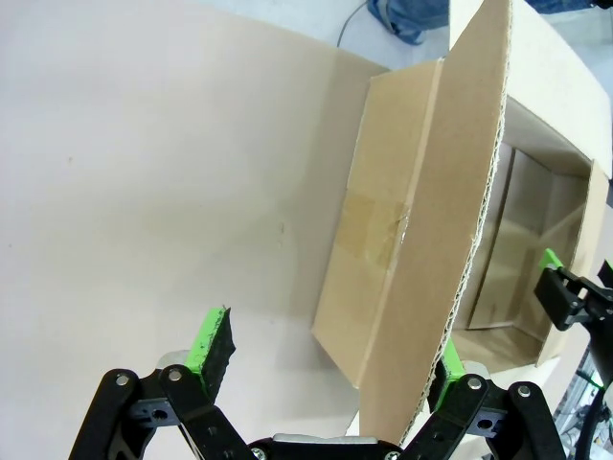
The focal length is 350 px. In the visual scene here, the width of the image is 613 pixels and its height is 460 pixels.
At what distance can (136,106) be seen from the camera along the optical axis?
0.787 ft

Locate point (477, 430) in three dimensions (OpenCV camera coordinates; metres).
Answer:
(0.053, 0.061, 0.088)

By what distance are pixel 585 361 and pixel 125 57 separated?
1917mm

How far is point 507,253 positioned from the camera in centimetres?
41.6

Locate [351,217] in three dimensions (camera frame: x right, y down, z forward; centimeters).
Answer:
(3.9, -1.6, 30.0)

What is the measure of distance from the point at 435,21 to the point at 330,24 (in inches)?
14.82

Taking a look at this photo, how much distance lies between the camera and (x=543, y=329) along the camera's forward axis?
1.330ft

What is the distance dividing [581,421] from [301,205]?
2098 mm

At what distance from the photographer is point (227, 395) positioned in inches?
12.88

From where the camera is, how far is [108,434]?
0.224ft

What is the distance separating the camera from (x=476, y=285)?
410 millimetres

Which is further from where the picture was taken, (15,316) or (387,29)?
(387,29)

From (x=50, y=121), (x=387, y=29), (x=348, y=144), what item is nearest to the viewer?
(x=50, y=121)

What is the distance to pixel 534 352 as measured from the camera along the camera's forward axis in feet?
1.212

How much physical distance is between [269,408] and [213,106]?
0.309 m

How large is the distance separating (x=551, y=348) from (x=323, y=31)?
1.178 metres

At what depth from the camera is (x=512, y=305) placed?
17.61 inches

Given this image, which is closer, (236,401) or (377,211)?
(377,211)

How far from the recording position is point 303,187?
304mm

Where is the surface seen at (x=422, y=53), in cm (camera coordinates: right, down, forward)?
(47.4, -74.8, 124.0)

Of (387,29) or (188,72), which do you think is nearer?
(188,72)

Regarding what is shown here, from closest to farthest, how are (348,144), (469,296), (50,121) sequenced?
(50,121)
(348,144)
(469,296)

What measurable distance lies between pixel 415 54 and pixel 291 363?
1320mm
